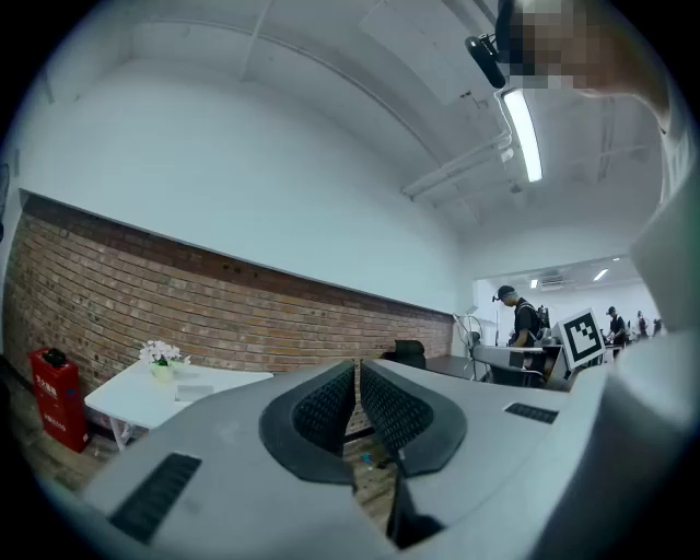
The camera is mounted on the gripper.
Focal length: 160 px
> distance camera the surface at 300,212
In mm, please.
I'd estimate 1062mm.
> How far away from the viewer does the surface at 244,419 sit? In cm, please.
About 4.3cm from the camera.
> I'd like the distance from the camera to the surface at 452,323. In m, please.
It's roughly 2.603m from the lens.
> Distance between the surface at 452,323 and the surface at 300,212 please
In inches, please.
114.0in or so.
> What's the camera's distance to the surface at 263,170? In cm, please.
I'd estimate 91.6cm.
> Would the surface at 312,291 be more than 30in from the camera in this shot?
yes
